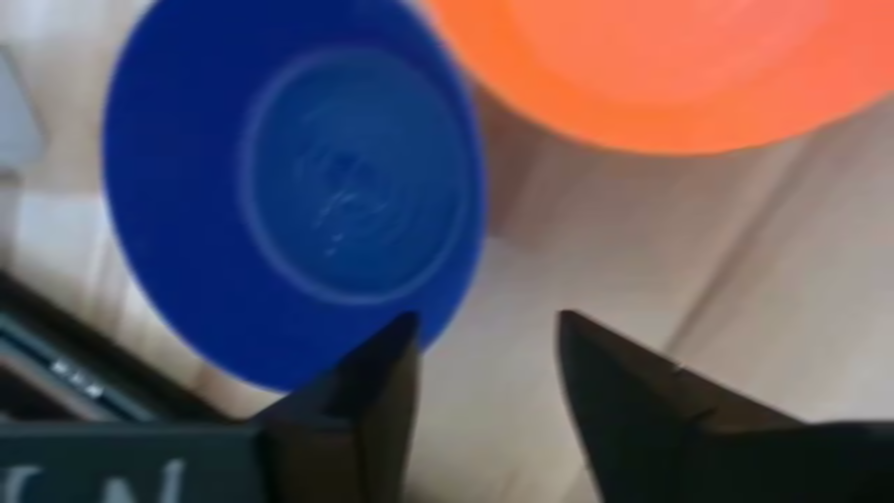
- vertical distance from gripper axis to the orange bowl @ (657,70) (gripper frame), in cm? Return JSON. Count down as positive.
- {"down_cm": -6.2}
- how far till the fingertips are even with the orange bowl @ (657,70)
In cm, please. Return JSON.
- {"result_cm": 4.9}
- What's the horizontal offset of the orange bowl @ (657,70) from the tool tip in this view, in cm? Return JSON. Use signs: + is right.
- {"right_cm": 5.1}
